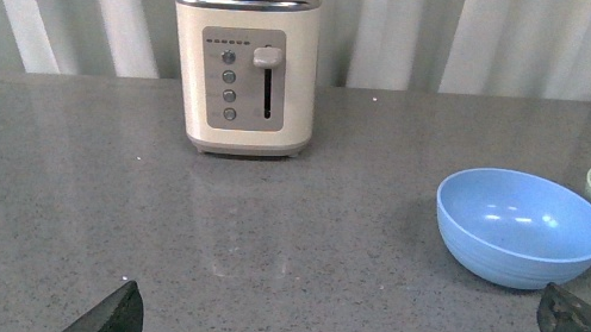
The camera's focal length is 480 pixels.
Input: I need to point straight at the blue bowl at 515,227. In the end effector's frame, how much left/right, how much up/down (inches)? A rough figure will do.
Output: 8 in right; 7 in down
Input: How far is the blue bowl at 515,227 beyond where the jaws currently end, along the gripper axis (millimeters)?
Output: roughly 281 mm
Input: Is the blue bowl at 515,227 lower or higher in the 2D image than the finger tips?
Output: higher
